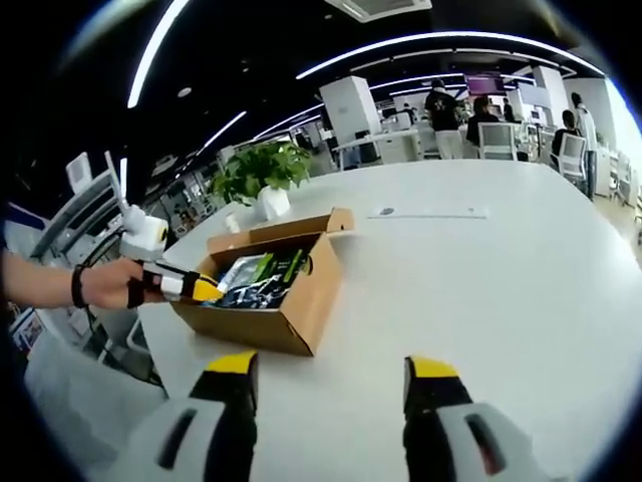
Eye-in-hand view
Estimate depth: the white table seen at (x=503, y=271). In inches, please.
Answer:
Around 9.3 inches
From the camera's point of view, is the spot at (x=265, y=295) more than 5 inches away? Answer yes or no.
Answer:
Yes
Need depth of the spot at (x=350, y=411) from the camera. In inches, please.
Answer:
Around 6.8 inches
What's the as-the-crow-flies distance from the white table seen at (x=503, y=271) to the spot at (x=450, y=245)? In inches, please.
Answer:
Around 4.3 inches
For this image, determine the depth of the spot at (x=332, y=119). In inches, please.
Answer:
Around 190.7 inches
